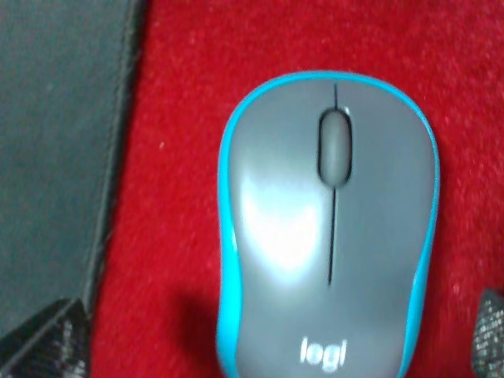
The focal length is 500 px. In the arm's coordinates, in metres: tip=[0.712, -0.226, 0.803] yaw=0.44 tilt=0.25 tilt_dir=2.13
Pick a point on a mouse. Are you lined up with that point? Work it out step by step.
Mouse: at (329, 159)
Spot straight below the gripper: (277, 324)
Error right in the picture: about 0.012 m
Error up in the picture: about 0.040 m
Picture right, in the arm's axes = (cos(yaw), sin(yaw)) = (cos(0.44), sin(0.44)) = (0.905, 0.426)
Picture up, in the arm's axes = (-sin(yaw), cos(yaw)) = (-0.426, 0.905)
Move = error right * picture right + error up * picture up = 0.012 * (0.905, 0.426) + 0.040 * (-0.426, 0.905) = (-0.006, 0.041) m
Goal = tip + move = (0.712, -0.226) + (-0.006, 0.041) = (0.706, -0.185) m
Distance to move = sqrt((-0.006)^2 + 0.041^2) = 0.041 m
Lined up (within 0.02 m)? 0.041 >= 0.02, so no
